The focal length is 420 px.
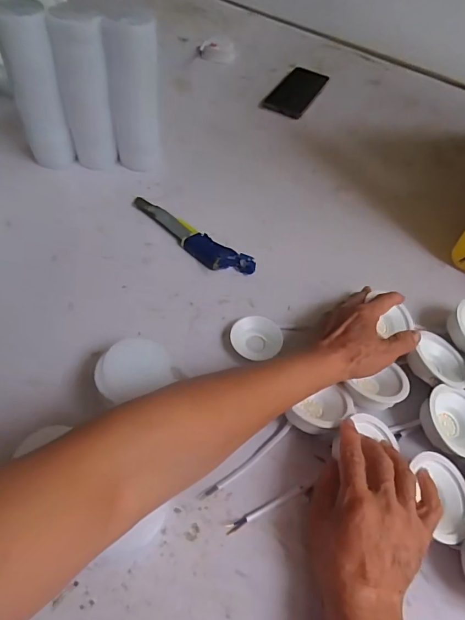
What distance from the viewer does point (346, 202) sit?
2.065 feet

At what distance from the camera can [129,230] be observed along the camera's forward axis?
1.844 feet

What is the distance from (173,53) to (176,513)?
87.4cm

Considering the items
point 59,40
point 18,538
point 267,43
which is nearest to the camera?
point 18,538

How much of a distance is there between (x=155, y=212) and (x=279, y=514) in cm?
40.5

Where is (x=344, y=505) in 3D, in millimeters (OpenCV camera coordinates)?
(86, 150, 322)

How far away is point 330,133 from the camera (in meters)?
0.756

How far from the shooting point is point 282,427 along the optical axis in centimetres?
42.0

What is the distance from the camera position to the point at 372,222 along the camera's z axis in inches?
24.00

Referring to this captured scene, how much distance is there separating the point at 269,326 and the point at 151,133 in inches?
13.58

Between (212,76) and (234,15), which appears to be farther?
(234,15)

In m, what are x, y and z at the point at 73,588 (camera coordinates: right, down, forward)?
(-0.125, 0.219, 0.331)

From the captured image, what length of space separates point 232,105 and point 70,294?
1.625ft

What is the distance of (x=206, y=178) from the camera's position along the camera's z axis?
0.656m

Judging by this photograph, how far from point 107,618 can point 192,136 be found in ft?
2.177

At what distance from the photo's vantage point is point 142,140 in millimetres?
617

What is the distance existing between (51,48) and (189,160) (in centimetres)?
23.7

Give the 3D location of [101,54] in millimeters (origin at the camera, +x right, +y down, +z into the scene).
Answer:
(-163, -319, 525)

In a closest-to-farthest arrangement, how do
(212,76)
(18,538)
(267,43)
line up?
(18,538) → (212,76) → (267,43)

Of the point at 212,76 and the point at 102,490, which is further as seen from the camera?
the point at 212,76

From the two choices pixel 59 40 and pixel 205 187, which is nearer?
pixel 59 40

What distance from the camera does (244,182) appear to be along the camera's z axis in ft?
2.166

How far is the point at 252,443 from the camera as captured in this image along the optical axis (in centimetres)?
41.0
